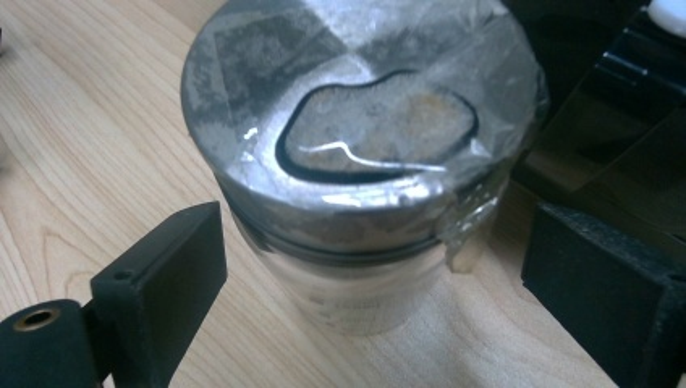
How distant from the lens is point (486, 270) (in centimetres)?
13.0

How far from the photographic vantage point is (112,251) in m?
0.145

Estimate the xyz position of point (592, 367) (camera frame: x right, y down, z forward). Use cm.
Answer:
(8.1, 5.6, 11.3)

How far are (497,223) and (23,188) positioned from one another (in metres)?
0.213

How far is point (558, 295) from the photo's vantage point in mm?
81

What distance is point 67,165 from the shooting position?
0.169 metres

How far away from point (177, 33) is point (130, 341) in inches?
8.03

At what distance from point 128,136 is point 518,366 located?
0.194 metres

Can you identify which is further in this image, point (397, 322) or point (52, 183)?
point (52, 183)

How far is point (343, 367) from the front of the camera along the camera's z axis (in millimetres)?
118

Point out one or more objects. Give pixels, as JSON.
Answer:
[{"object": "jar", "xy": [356, 162]}]

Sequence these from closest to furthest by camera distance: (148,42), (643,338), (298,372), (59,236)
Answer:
(643,338) < (298,372) < (59,236) < (148,42)

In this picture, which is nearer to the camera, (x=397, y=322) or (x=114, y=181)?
(x=397, y=322)

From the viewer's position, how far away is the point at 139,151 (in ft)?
0.554

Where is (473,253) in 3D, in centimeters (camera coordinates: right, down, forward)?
(4.9, 2.2, 13.2)

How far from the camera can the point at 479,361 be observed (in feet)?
0.380

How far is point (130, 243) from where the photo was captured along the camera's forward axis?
0.478ft

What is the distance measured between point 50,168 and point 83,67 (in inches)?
2.79
